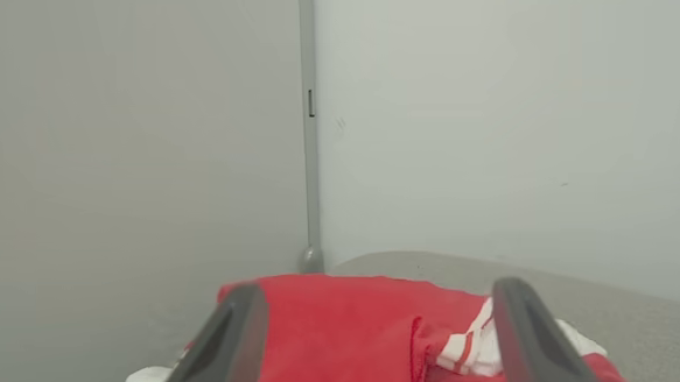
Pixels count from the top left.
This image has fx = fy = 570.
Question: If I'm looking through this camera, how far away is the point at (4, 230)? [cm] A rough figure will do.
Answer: ~47cm

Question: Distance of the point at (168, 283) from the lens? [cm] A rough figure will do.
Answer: ~61cm

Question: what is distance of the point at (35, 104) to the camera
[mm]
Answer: ~476mm

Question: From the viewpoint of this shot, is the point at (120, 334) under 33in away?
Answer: yes

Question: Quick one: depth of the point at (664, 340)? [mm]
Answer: ~389mm

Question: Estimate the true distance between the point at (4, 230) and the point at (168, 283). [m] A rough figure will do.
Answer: ~0.18m

